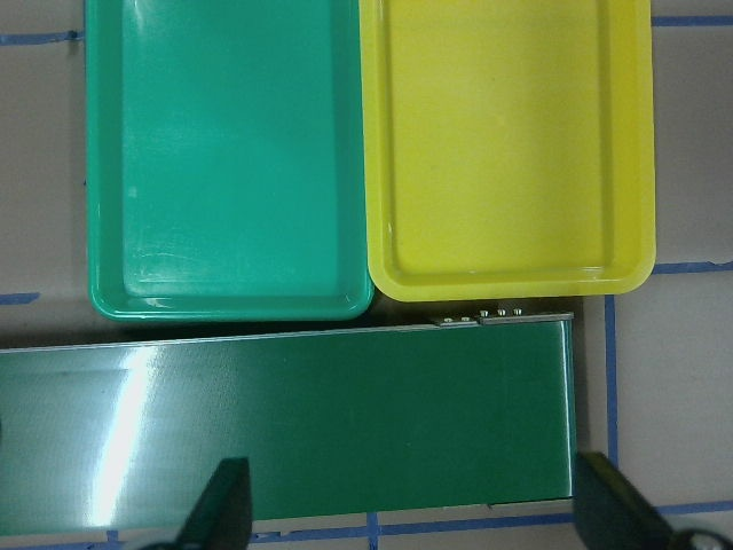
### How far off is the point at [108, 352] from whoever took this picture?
0.428 meters

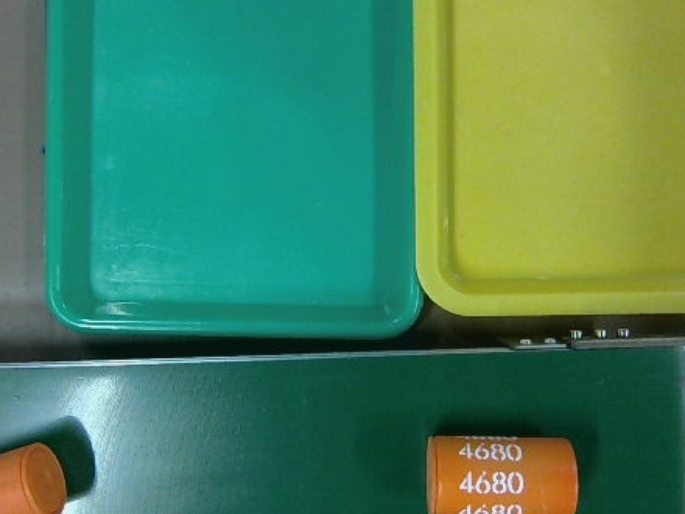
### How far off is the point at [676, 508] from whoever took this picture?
0.430 meters

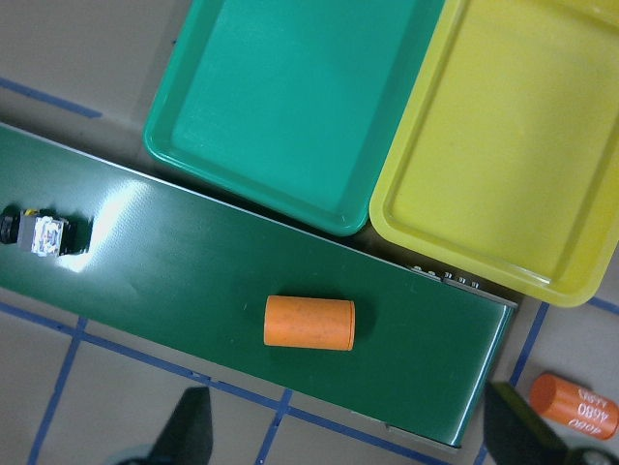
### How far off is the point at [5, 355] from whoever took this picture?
0.506 meters

